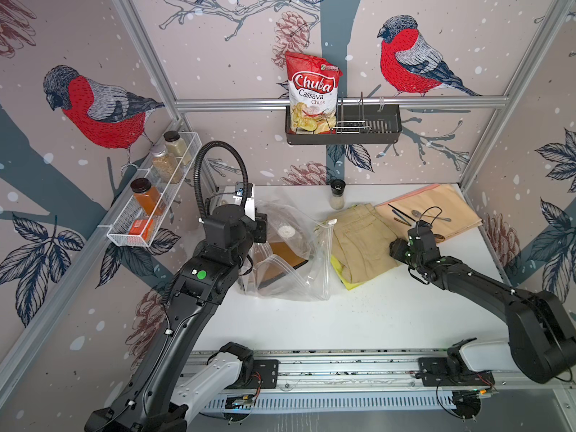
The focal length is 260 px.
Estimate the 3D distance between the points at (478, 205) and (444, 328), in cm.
60.9
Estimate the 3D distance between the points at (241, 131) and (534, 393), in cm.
131.8
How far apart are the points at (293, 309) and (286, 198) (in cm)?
50.3
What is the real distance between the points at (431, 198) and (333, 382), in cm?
82.5
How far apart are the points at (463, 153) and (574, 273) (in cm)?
63.3
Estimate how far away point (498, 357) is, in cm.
53.1
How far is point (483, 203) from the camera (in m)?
1.137
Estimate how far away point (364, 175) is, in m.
1.257
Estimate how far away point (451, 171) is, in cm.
123.9
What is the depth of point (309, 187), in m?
1.271
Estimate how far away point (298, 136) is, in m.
0.910
